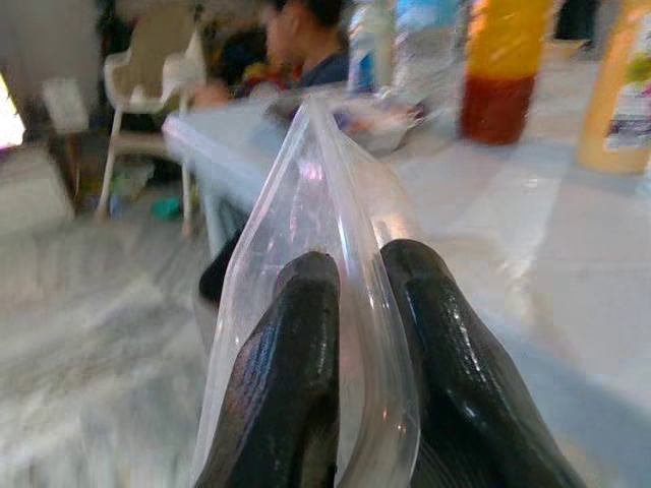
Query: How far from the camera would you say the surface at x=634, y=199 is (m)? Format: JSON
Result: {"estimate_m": 0.289}
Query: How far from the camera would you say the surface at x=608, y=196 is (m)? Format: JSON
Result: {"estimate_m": 0.296}
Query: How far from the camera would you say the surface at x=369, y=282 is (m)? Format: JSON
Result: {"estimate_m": 0.088}
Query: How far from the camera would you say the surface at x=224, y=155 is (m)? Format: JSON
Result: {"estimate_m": 0.392}
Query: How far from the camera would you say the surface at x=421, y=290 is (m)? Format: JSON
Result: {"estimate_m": 0.073}
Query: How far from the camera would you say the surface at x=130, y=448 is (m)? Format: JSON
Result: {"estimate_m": 0.936}
